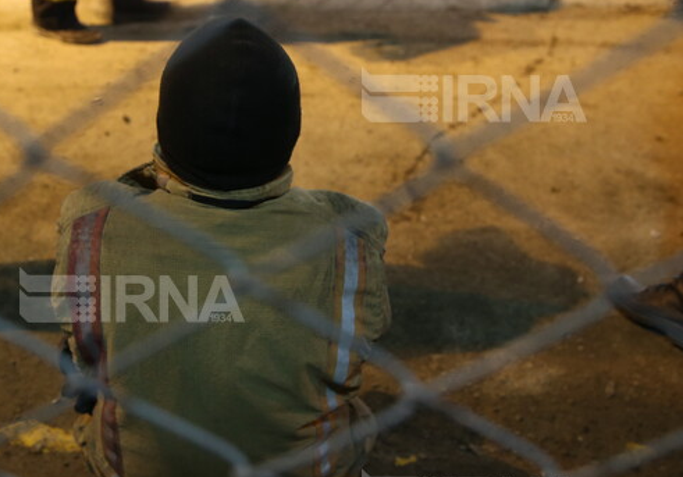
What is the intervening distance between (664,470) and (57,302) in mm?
1628

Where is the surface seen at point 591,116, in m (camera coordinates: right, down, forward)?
(0.95, -0.47, 4.04)

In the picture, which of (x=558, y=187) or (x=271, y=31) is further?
(x=271, y=31)

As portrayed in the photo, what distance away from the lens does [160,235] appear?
1.59 meters

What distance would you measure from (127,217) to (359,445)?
2.34 feet

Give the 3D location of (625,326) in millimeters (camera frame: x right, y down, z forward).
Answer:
(817, 256, 3061)

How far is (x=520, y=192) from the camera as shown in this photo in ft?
11.8

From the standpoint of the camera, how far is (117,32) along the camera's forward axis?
4.49 metres

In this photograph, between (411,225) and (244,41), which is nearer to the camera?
(244,41)

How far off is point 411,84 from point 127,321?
279 centimetres

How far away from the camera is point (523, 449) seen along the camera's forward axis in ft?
8.07

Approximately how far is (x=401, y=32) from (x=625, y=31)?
3.22 ft

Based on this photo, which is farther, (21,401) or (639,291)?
(639,291)

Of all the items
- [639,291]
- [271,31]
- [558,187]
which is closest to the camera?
[639,291]

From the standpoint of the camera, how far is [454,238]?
335cm

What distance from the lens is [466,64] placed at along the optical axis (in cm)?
436

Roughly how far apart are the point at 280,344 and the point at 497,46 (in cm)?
311

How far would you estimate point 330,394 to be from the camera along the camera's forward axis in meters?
1.80

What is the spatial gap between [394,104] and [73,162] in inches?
50.8

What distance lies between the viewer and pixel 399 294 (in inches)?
122

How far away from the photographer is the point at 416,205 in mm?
3488

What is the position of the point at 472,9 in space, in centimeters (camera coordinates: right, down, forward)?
(60, -106, 486)

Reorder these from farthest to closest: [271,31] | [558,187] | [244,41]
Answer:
[271,31] > [558,187] > [244,41]
